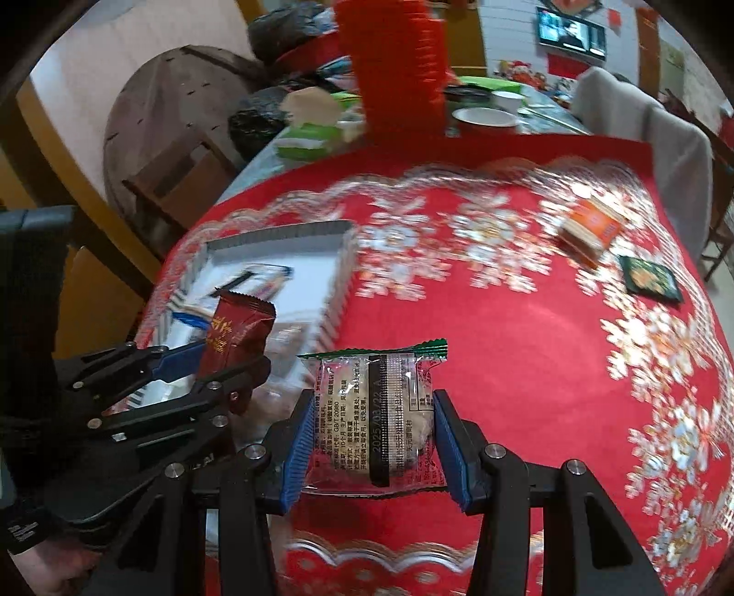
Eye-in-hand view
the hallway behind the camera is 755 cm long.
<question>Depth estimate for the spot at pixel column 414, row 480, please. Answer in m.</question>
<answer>Its depth is about 0.088 meters.</answer>
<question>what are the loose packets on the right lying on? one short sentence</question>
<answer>they're lying on a red tablecloth with a shiny floral pattern.</answer>
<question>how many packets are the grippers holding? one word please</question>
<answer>two</answer>
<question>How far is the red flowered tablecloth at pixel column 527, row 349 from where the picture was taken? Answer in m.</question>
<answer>It's about 0.204 meters away.</answer>
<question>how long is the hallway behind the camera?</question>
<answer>755 cm</answer>
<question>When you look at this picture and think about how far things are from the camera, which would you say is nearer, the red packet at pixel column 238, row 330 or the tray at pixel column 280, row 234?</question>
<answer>I'd say the red packet.</answer>
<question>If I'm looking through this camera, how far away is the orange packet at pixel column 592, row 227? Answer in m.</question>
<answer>I'd estimate 0.224 meters.</answer>
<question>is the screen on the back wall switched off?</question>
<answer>no, it's showing a picture</answer>
